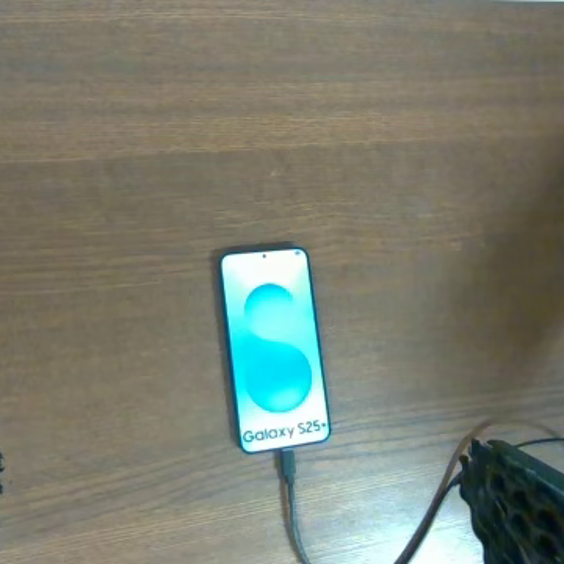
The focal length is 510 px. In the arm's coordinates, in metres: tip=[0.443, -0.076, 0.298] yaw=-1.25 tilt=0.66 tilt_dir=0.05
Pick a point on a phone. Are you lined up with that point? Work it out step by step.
Phone: at (273, 334)
Where the gripper would land if lowered straight down: (155, 395)
Gap right in the picture ~ 0.091 m
Gap up in the picture ~ 0.049 m
Picture right, in the arm's axes = (cos(yaw), sin(yaw)) = (cos(-1.25), sin(-1.25)) = (0.315, -0.949)
Picture up, in the arm's axes = (-sin(yaw), cos(yaw)) = (0.949, 0.315)
Move = gap right * picture right + gap up * picture up = 0.091 * (0.315, -0.949) + 0.049 * (0.949, 0.315) = (0.075, -0.071) m
Goal = tip + move = (0.443, -0.076) + (0.075, -0.071) = (0.518, -0.147) m
Distance to move = sqrt(0.075**2 + (-0.071)**2) = 0.103 m
Lined up (within 0.02 m)? 0.103 >= 0.02, so no
